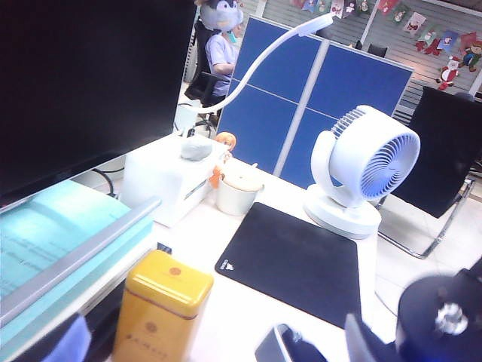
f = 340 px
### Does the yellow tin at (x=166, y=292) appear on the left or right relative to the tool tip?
Going by the photo, left.

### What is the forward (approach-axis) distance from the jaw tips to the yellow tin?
Roughly 7.3 inches.

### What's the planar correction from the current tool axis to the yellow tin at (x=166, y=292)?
Move the gripper 2.9 inches left and 7.4 inches down.

